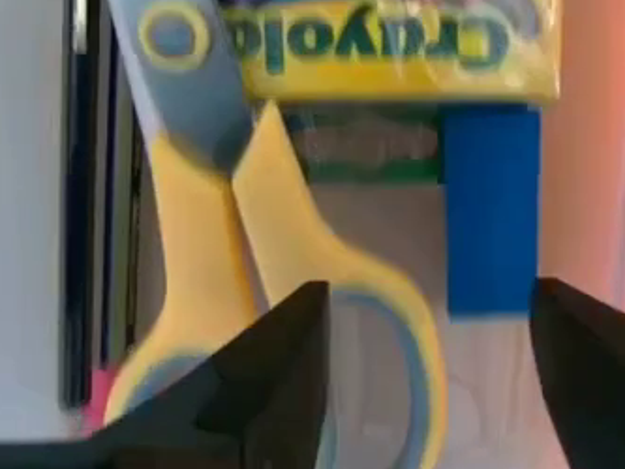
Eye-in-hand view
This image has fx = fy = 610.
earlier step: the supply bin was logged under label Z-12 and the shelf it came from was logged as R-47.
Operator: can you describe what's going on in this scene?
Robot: the camera is looking down at a container of school or craft supplies, with a pair of yellow-handled scissors on the left and a yellow and green crayola box at the top. there's a blue block-like item on the right and some thin dark sticks or pencils along the left side. two dark gripper fingers reach in from the bottom and right edges.
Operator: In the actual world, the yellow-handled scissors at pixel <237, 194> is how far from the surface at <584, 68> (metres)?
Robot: 0.084 m
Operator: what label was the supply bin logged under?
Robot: the supply bin was logged under label Z-12.
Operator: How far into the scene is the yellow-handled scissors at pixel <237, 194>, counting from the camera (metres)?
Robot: 0.108 m
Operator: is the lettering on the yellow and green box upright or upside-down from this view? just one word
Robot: upside-down
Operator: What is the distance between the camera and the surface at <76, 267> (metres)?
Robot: 0.148 m
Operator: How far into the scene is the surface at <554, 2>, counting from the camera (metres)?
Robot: 0.100 m
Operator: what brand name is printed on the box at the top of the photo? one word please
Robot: crayola
